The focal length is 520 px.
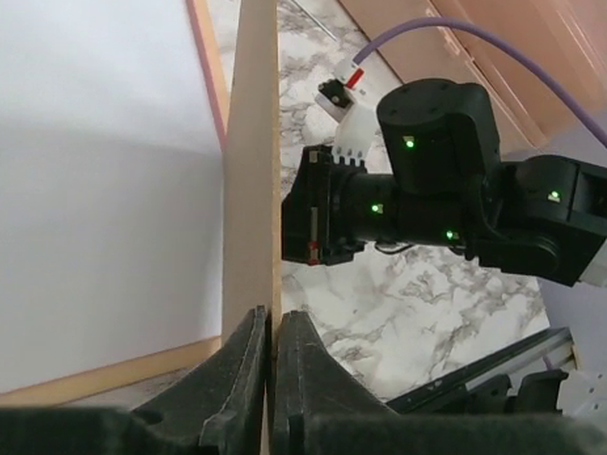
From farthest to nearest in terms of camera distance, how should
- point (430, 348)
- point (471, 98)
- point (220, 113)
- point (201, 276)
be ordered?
point (430, 348) → point (220, 113) → point (201, 276) → point (471, 98)

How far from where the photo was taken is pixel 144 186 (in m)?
0.459

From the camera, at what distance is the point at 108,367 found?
396mm

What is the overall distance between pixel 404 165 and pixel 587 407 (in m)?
0.320

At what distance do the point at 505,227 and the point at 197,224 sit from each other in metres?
0.271

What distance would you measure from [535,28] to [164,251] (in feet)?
1.604

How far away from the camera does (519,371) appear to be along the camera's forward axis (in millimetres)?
735

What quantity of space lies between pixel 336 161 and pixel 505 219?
144 millimetres

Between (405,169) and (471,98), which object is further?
(405,169)

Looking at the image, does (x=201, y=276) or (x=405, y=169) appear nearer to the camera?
(x=405, y=169)

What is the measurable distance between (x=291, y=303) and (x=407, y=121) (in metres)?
0.250

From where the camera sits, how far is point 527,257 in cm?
34.0

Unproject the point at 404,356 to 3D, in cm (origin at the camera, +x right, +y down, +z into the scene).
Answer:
(12.0, 15.2, 60.2)

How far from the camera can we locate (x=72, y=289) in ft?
1.305

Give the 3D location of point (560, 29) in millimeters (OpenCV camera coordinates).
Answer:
(293, -225, 595)

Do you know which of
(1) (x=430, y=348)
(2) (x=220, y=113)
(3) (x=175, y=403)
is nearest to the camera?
(3) (x=175, y=403)

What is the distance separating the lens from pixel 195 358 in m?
0.445

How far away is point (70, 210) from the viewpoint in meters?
0.413

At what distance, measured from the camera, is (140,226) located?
0.446 metres

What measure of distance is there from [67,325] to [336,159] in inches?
9.84

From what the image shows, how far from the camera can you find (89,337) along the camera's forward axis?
396mm

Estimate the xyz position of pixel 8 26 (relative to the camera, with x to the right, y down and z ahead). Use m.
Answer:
(-0.241, -0.164, 0.424)

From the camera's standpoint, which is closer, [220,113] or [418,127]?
[418,127]
